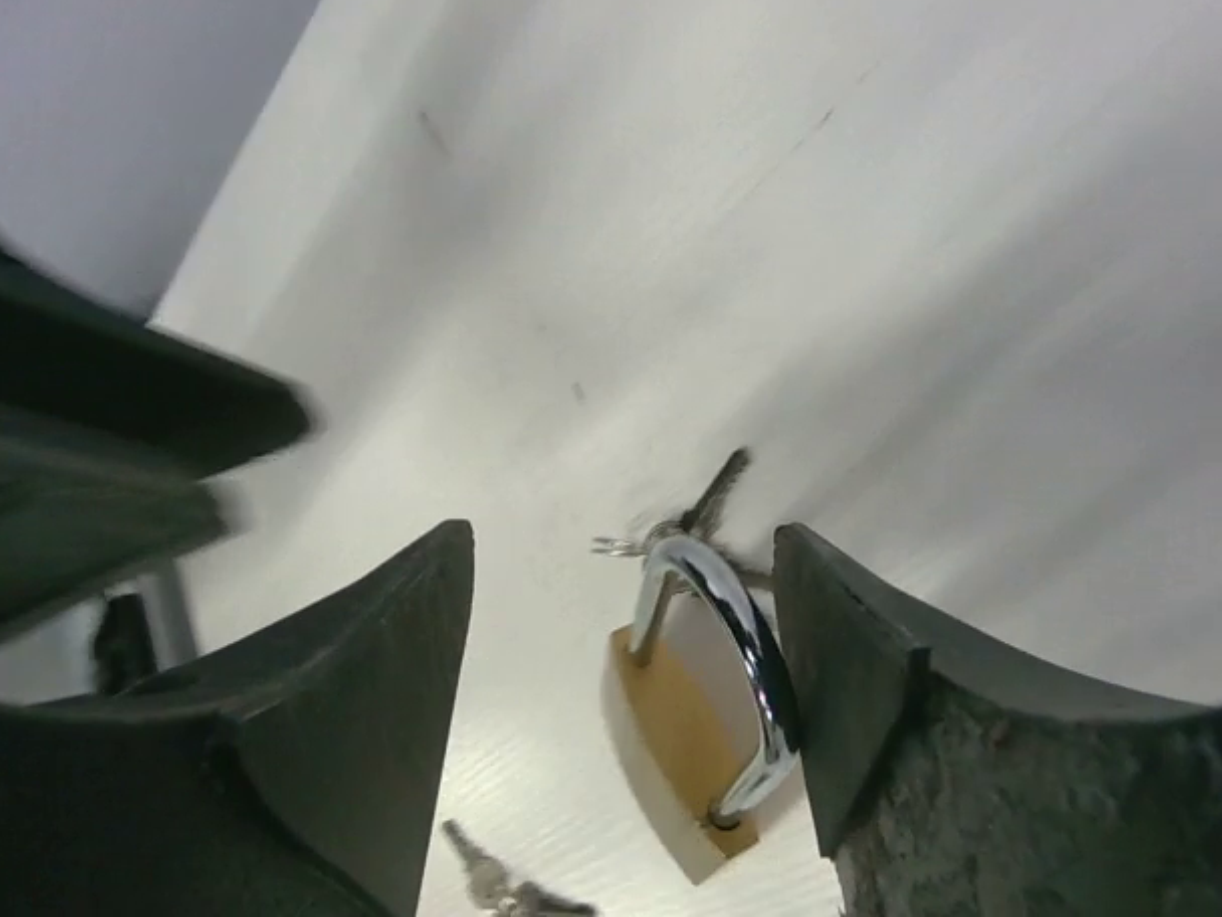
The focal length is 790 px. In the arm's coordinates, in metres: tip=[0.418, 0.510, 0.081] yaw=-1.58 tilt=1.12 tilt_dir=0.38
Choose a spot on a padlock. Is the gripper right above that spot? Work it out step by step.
Padlock: pixel (692, 787)
Spot straight below the gripper: (787, 538)
Error right in the picture ~ -0.023 m
Error up in the picture ~ -0.064 m
Picture right, in the arm's axes = (cos(yaw), sin(yaw)) = (cos(-1.58), sin(-1.58)) = (-0.009, -1.000)
Picture up, in the arm's axes = (-sin(yaw), cos(yaw)) = (1.000, -0.009)
Move = error right * picture right + error up * picture up = -0.023 * (-0.009, -1.000) + (-0.064) * (1.000, -0.009) = (-0.064, 0.024) m
Target = tip + move = (0.418, 0.510) + (-0.064, 0.024) = (0.354, 0.534) m
Distance to move = sqrt((-0.064)**2 + 0.024**2) = 0.068 m
Lined up (within 0.02 m)? 0.068 >= 0.02, so no
